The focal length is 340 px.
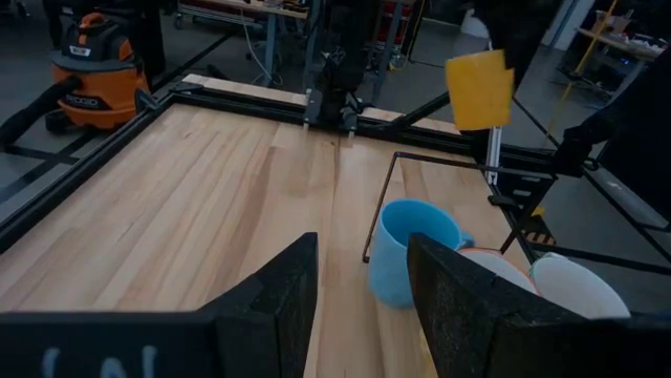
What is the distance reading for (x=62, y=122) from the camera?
2.03 metres

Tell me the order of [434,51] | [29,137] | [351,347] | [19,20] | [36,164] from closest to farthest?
[351,347] < [36,164] < [29,137] < [19,20] < [434,51]

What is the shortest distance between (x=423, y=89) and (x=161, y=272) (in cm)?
374.5

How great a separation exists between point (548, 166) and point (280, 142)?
0.67 metres

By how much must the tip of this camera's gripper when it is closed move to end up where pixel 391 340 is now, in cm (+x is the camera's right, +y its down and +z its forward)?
(5.4, 15.9, 29.8)

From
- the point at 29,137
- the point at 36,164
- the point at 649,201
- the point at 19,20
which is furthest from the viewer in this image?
the point at 19,20

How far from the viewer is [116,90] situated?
76.45 inches

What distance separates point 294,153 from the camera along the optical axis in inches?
27.63

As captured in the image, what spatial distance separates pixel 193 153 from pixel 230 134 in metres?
0.10

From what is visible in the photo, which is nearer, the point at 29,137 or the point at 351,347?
the point at 351,347

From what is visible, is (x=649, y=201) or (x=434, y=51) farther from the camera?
(x=434, y=51)

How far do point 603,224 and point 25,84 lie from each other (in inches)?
169.43

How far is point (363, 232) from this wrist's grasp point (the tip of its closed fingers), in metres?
0.44

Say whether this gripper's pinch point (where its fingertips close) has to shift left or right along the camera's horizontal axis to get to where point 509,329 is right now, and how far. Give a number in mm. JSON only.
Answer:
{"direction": "right", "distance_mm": 18}

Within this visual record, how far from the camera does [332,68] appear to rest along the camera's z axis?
717 mm

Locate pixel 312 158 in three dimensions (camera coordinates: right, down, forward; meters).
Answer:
(-0.052, -0.071, 0.703)

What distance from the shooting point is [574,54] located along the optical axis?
4.99 m

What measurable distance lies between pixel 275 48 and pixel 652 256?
3.44 meters

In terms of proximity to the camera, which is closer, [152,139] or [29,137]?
[152,139]

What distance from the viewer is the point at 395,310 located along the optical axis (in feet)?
1.45

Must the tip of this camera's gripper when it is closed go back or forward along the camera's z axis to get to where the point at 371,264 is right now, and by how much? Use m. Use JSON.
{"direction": "forward", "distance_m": 0.290}

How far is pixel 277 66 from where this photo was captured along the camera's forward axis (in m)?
3.57

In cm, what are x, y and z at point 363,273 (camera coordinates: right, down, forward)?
(3.6, 11.5, 48.2)

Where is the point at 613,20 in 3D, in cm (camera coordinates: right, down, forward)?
(349.9, -217.9, 426.6)

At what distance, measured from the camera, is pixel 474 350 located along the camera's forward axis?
0.07 metres

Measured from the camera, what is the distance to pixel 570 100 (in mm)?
4102

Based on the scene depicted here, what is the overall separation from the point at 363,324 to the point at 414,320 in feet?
0.23
